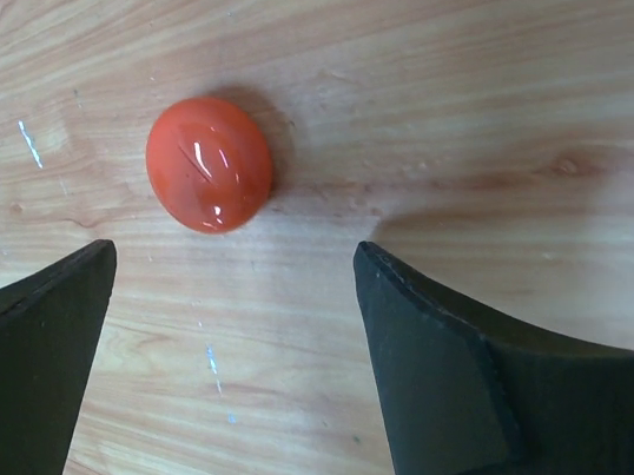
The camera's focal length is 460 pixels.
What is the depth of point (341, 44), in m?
0.14
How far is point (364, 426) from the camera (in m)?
0.18
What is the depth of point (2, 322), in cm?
8.4
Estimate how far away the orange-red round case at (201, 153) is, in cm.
15.7
